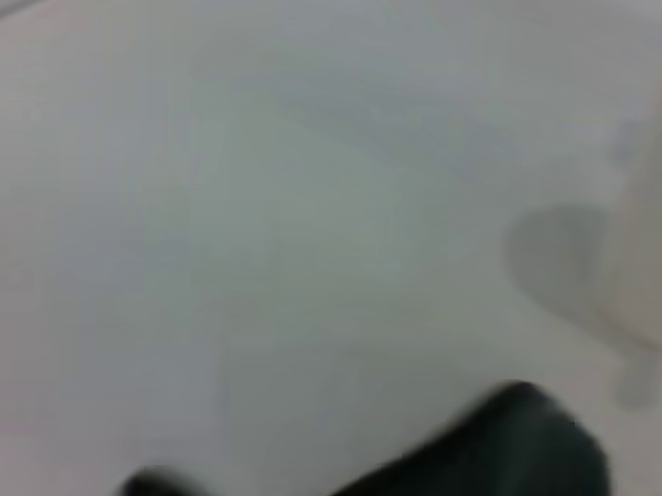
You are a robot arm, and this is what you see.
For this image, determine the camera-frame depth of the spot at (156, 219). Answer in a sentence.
Relative to the camera, the spot at (156, 219) sits at a depth of 306 millimetres.
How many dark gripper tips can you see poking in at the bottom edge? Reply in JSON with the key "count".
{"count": 2}
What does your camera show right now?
A blurry view of a mostly bare, pale grey surface, with dark gripper tips at the bottom and a pale object casting a shadow at the right edge.
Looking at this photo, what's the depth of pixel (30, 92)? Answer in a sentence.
In camera coordinates, pixel (30, 92) has a depth of 357 millimetres.
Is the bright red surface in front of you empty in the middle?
The middle is empty, but the surface is pale grey, not bright red.
